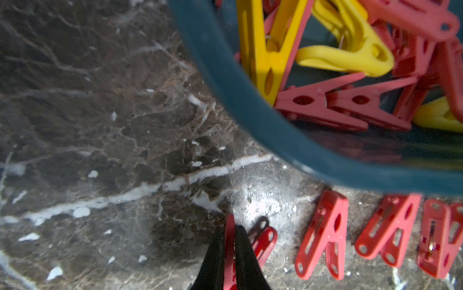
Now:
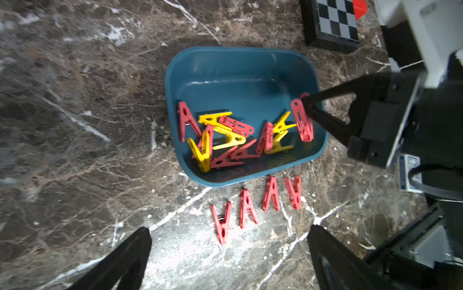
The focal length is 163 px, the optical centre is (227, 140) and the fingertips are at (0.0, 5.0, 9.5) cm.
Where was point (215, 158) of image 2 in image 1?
[293, 87]
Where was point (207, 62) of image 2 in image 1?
out of view
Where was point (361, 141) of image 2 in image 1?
out of view
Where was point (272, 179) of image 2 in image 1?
[413, 195]
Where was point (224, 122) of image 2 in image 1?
out of view
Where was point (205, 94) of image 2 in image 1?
out of view
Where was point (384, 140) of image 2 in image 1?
out of view
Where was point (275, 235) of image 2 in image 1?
out of view
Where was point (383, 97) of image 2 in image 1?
out of view
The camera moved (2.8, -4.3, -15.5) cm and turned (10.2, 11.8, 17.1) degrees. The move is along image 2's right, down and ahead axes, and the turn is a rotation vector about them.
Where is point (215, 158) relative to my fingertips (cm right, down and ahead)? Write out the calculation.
In image 1: (293, 87)
Lens distortion: small
With the camera's turn undone = (293, 87) rotated by (-10.2, -11.8, -17.1) degrees = (242, 109)
Parallax in y = 109 - 158 = -49 px
Pixels from centre = 109 - 140 = -31 px
Depth = (focal length · move down - pixels from centre · move ahead) / parallax = (163 · (-4.3) - (-31) · (-15.5)) / (-49) = (-700.9 - 480.5) / (-49) = -1181.4 / (-49) = 24.1 cm
Right of the camera ≈ -1.8 cm
Down from the camera ≈ 2.5 cm
From the fingertips = (right, down, depth) - fingertips = (-1.8, 2.5, 24.1) - (0.0, 5.0, 9.5) = (-1.8, -2.5, 14.6) cm
Would closing now pinch that exact spot? no
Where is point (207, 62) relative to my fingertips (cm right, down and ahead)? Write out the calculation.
In image 1: out of view, so can't triangulate
Estimated depth ≈ 22.8 cm
Right of the camera ≈ -2.7 cm
Down from the camera ≈ -10.2 cm
From the fingertips = (right, down, depth) - fingertips = (-2.7, -10.2, 22.8) - (0.0, 5.0, 9.5) = (-2.7, -15.2, 13.3) cm
Would closing now pinch that exact spot? no
